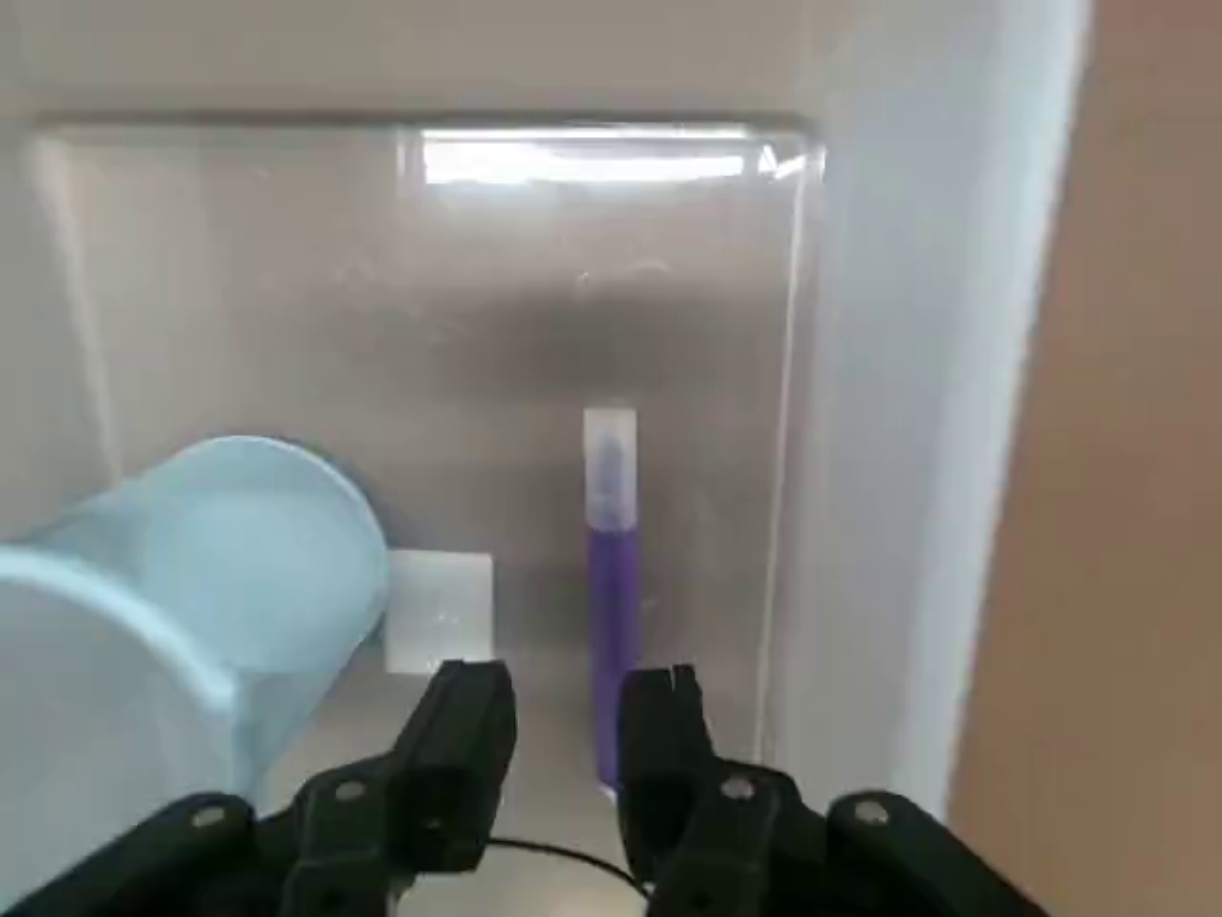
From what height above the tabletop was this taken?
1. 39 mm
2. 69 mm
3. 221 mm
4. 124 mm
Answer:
3
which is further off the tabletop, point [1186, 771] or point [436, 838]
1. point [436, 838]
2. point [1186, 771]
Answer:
1
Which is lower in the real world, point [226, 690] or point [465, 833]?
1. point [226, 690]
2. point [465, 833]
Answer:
1
